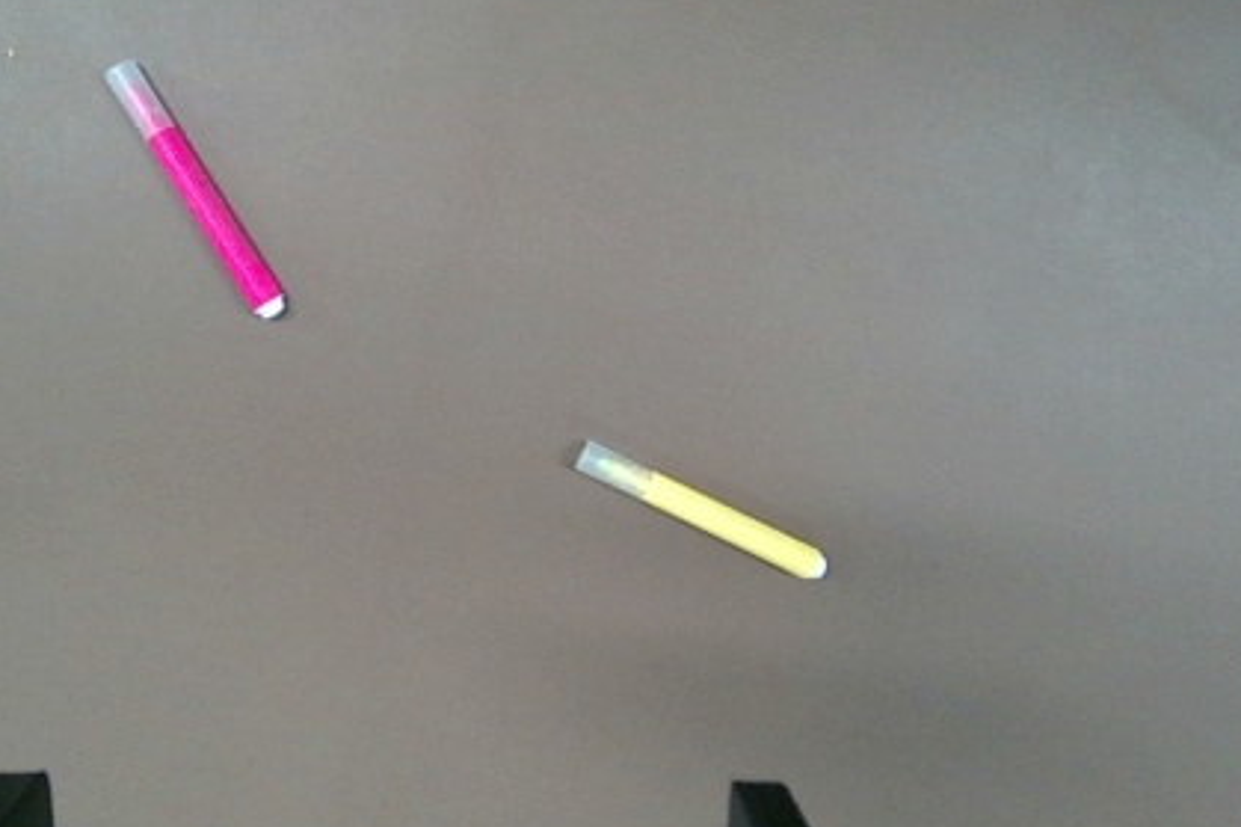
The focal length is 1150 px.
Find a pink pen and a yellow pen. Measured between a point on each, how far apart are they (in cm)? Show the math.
Pink pen: at (125, 78), depth: about 52.7 cm
Yellow pen: at (605, 463), depth: about 55.8 cm
Gap across the image: about 28.7 cm
Depth gap = 55.8 - 52.7 = 3.1 cm
Straight-line distance = sqrt(gap across the image^2 + depth gap^2) = sqrt(28.7^2 + 3.1^2) = 28.9 cm
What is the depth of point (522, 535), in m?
0.566
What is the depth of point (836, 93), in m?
0.538
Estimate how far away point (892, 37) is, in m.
0.534
